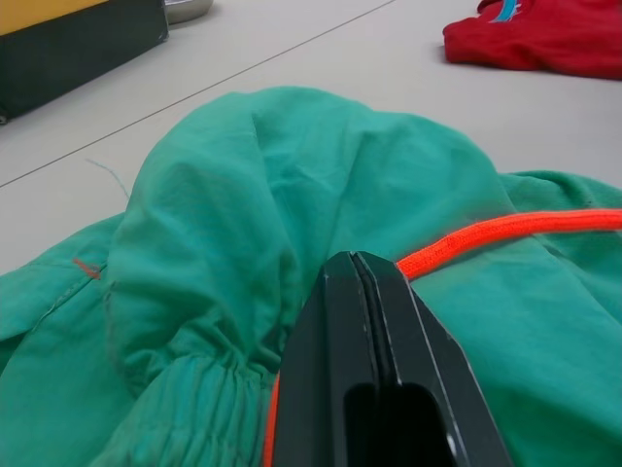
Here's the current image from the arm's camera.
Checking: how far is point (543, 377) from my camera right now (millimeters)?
75 mm

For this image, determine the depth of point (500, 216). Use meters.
0.113 m

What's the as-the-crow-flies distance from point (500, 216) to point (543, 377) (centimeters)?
5.2 cm

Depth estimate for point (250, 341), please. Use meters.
0.087 m

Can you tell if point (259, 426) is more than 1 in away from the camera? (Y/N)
Y

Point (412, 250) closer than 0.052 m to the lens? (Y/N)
N

